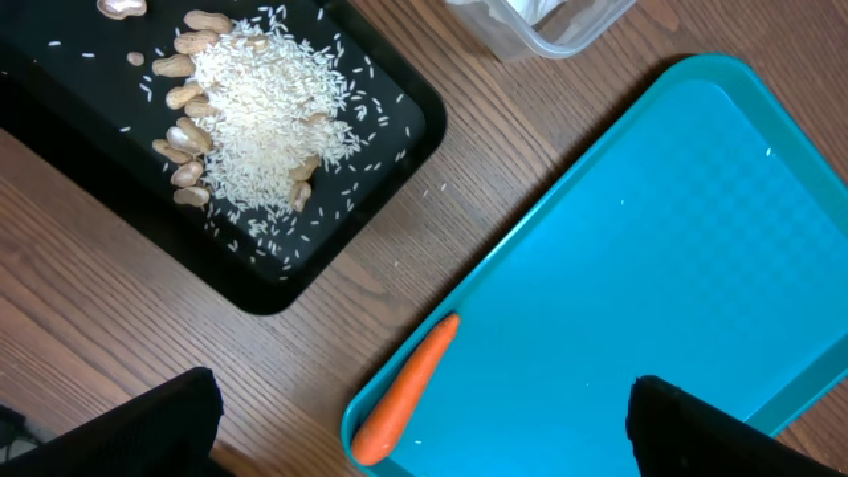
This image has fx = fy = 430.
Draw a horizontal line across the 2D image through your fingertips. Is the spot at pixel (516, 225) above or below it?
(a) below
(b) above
b
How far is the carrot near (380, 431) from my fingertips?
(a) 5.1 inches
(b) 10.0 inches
b
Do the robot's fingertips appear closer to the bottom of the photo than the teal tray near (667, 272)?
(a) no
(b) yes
b
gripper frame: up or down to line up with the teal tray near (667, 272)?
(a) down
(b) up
a
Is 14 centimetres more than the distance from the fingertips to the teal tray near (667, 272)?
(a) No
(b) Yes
a
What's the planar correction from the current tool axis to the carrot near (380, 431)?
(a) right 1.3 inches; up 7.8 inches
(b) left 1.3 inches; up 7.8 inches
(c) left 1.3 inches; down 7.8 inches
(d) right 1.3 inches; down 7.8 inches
c
